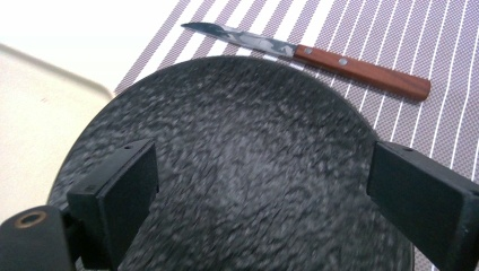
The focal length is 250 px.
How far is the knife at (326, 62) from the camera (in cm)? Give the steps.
Actual size ≈ 20.1 cm
Endpoints: (187, 22), (429, 92)
Size in pixels = √((429 - 187)² + (92 - 22)²) = 252 px
Distance from the camera = focal length · actual size / size in pixels = 250 · 20.1 / 252 = 19.9 cm
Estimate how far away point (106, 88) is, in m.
0.194
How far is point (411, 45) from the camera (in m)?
0.195
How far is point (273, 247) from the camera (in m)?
0.141
